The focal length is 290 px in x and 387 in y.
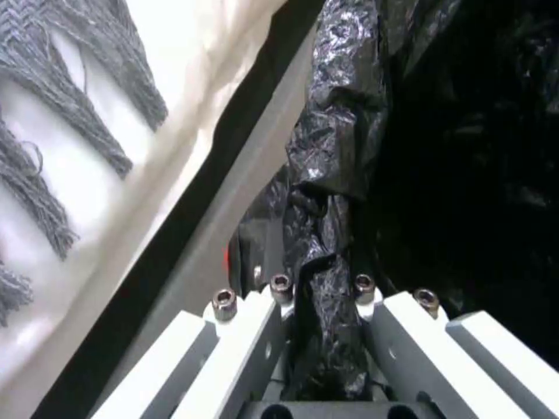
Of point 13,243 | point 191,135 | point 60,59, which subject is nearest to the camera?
point 13,243

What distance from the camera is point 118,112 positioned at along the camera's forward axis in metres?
0.244

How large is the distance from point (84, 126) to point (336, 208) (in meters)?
0.214

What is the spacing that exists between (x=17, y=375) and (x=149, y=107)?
0.179m

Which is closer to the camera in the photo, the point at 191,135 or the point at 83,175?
the point at 83,175

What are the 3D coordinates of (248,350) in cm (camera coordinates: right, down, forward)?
(-0.9, 2.8, 7.7)

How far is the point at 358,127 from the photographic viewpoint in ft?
0.371

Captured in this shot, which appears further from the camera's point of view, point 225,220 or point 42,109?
point 225,220

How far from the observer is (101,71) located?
0.769 feet

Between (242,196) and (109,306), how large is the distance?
24.3cm

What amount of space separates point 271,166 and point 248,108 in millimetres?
95

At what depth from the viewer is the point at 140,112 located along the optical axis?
10.11 inches

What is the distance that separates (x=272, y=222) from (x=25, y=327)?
0.618 feet

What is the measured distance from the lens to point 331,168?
0.349 ft

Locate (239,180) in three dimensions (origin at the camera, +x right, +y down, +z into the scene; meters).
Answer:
(-0.072, -0.042, 0.490)

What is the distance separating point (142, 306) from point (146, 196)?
4.96 inches

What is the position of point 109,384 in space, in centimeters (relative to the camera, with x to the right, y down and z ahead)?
(-19.8, 14.9, 32.6)

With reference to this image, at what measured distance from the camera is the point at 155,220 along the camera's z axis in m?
0.301

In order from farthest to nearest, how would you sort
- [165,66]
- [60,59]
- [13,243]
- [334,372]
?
1. [165,66]
2. [60,59]
3. [13,243]
4. [334,372]

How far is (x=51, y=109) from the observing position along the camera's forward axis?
0.207 meters

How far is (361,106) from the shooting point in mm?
116

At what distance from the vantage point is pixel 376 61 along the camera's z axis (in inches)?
4.64

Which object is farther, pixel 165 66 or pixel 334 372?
pixel 165 66
